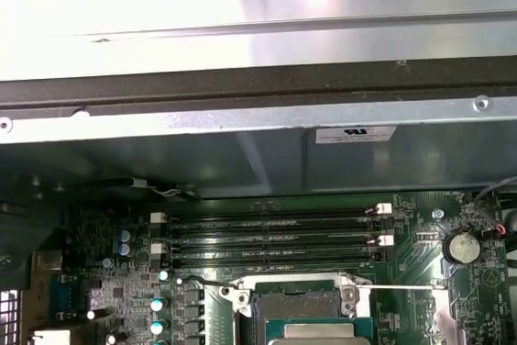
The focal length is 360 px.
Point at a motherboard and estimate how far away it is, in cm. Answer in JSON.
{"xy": [181, 286], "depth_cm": 24.7}
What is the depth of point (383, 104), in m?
0.102
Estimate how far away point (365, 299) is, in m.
0.232
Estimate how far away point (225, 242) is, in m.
0.250
